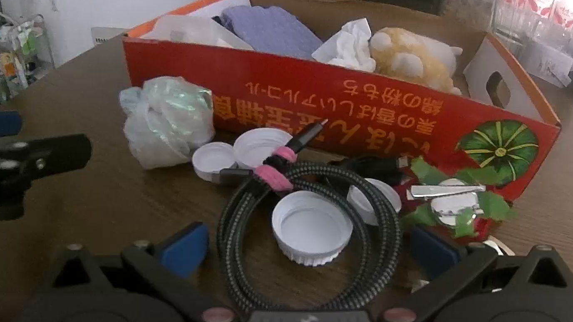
[request] How far does the camera sit from the white cap at column 310, row 229?
[reply] 15 cm.
[request] How broad is the white cap at column 310, row 229?
[reply] 4 cm.
[request] Looking at this photo, what's the depth of the plastic bag at column 169, row 113?
[reply] 17 cm.
